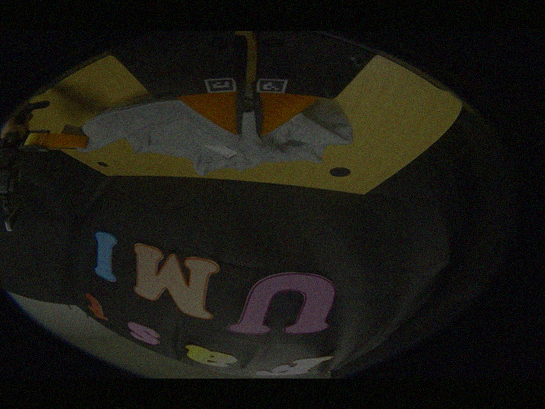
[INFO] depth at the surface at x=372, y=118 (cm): 25.4
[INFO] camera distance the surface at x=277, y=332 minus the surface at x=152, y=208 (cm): -16.6
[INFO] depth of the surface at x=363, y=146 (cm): 34.5
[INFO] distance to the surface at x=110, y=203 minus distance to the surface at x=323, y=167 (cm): 12.7
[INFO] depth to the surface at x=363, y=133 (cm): 30.1
